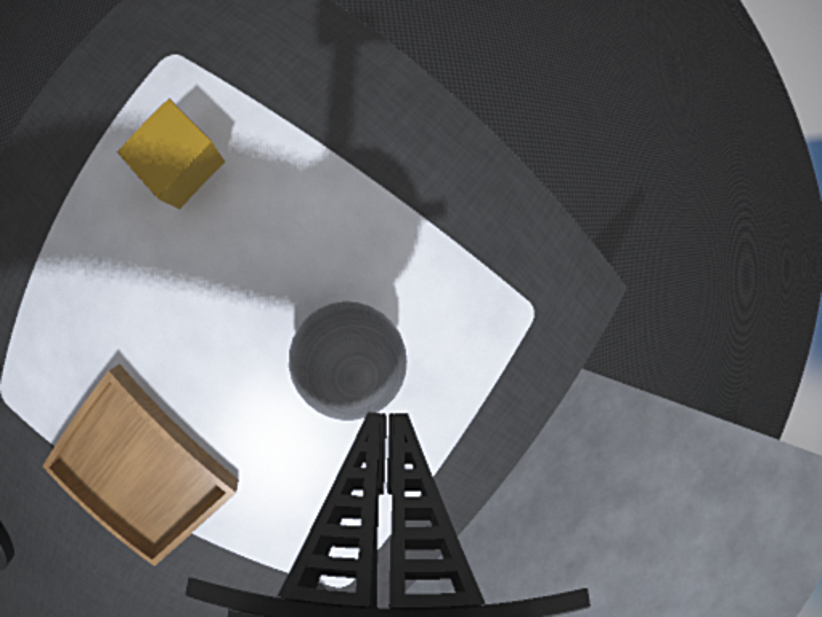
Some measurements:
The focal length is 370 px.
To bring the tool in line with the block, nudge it left.
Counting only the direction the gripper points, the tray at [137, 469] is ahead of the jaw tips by 0.8 cm.
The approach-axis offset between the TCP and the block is 10.5 cm.
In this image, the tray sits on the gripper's left.
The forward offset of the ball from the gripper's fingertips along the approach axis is 4.8 cm.
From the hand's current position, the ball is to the left.
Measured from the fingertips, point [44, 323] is 25.5 cm away.
